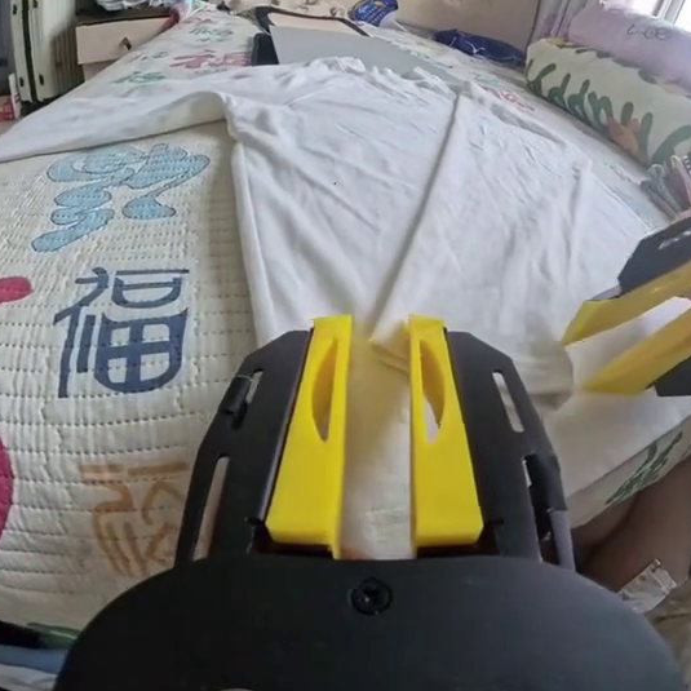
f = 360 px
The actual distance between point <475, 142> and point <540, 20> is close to 267.2 centimetres.
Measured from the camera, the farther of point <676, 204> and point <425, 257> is point <676, 204>.
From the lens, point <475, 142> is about 43.7 centimetres away.
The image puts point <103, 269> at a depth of 23.4 centimetres.
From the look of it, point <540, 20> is 167.2 centimetres from the camera.
